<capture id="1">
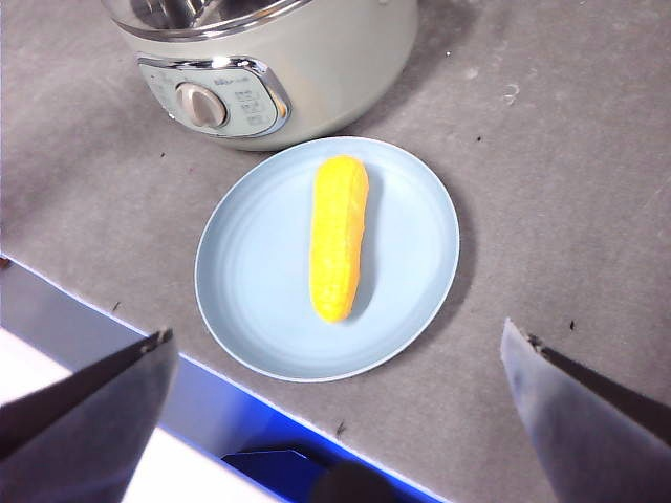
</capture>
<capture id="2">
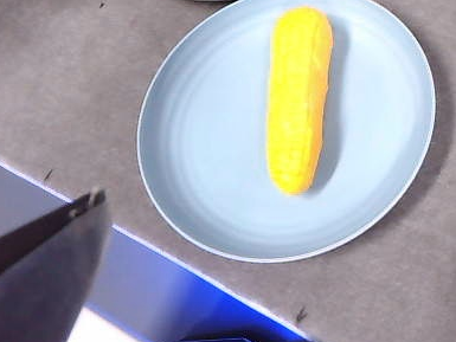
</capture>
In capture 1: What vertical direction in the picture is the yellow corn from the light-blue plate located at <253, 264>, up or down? up
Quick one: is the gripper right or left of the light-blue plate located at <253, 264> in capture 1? right
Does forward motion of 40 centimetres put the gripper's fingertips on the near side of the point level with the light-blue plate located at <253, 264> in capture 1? No
